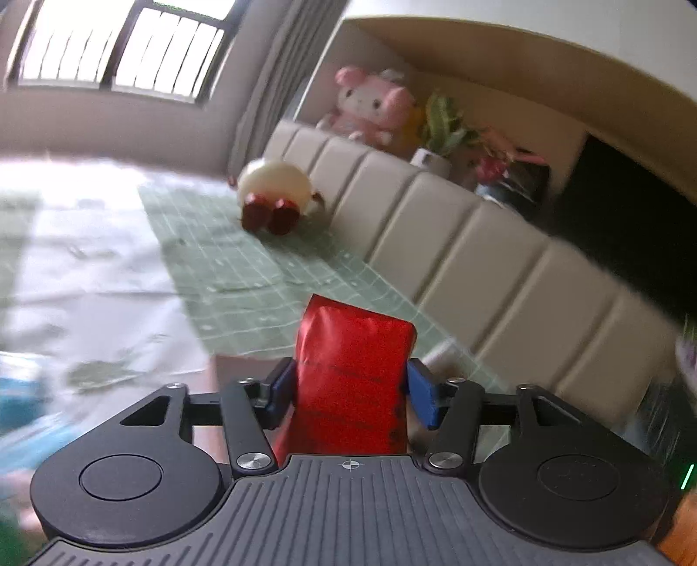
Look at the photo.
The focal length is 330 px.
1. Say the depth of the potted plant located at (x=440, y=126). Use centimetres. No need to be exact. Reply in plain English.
The potted plant located at (x=440, y=126) has a depth from the camera of 99 centimetres.
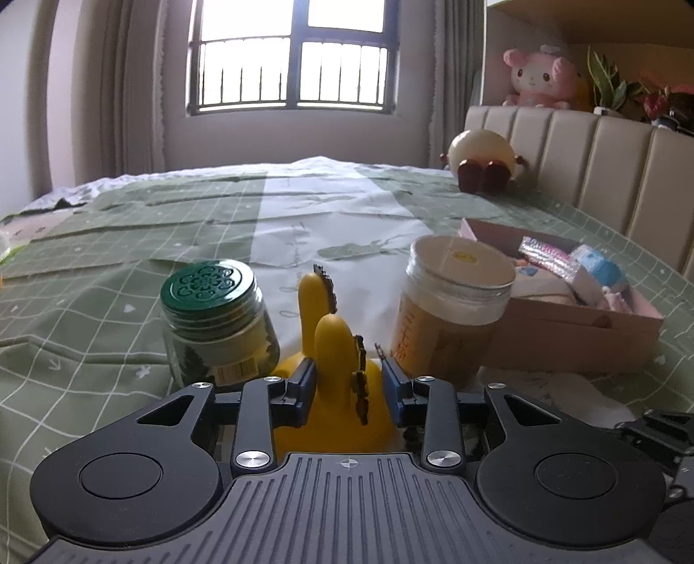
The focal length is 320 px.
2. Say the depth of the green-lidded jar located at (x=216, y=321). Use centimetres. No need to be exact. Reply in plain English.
The green-lidded jar located at (x=216, y=321) has a depth from the camera of 18 centimetres.
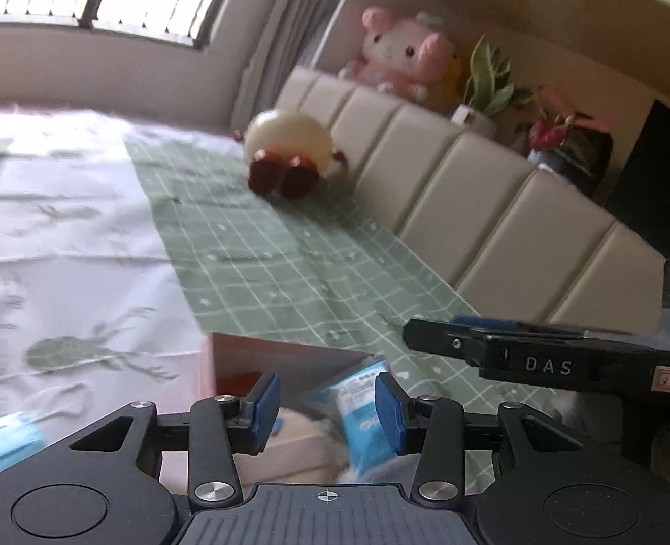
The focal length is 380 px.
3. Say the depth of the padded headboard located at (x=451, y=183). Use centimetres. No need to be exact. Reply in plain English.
The padded headboard located at (x=451, y=183) has a depth from the camera of 76 centimetres.
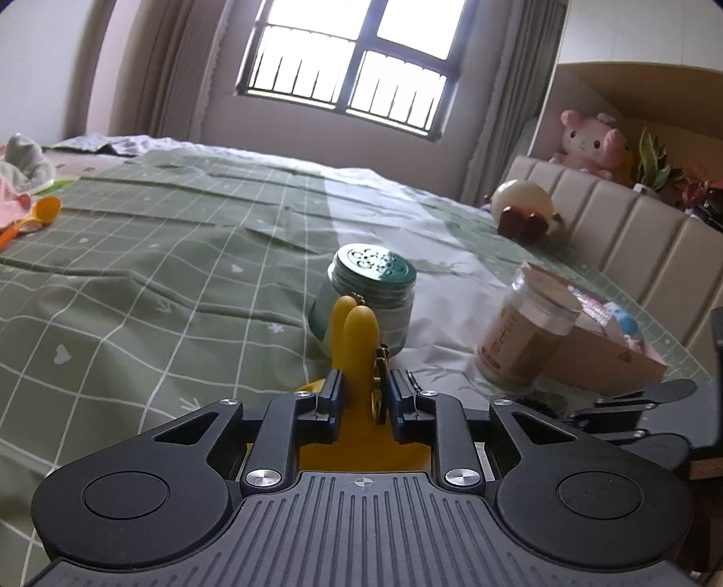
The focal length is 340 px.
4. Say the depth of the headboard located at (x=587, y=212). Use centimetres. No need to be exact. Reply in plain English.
The headboard located at (x=587, y=212) has a depth from the camera of 92 centimetres.
